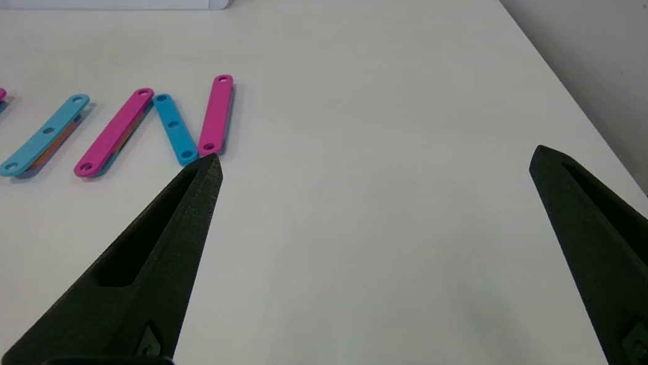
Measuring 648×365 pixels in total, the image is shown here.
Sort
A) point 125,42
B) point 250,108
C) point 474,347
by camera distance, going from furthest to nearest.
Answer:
point 125,42 → point 250,108 → point 474,347

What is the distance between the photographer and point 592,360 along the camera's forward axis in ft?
0.698

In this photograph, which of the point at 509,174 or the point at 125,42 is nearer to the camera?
the point at 509,174

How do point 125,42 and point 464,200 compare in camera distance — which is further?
point 125,42

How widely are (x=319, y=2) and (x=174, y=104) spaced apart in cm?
31.3

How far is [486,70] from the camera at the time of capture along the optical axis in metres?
0.453

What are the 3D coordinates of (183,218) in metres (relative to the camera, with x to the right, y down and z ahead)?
(-0.034, 0.009, 0.099)

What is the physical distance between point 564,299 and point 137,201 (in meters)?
0.307

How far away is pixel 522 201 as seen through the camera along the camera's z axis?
0.303 meters

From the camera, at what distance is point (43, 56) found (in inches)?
19.81

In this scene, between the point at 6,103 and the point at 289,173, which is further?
the point at 6,103

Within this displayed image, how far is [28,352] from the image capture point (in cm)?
6.8

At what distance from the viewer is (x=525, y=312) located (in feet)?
0.774

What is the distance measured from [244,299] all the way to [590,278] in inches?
7.98

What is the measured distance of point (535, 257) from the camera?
26.5cm

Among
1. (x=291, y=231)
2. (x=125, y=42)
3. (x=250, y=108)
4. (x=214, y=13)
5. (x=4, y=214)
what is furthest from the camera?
(x=214, y=13)

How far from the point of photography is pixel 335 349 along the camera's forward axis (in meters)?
0.226

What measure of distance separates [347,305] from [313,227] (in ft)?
0.218

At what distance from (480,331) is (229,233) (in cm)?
17.6

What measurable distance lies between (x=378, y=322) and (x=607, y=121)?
347 mm

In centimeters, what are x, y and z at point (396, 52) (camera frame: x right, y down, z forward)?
(8.9, -16.0, 49.3)

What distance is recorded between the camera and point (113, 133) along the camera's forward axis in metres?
0.366

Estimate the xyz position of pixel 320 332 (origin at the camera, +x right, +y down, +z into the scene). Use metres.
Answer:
(-0.001, 0.086, 0.234)
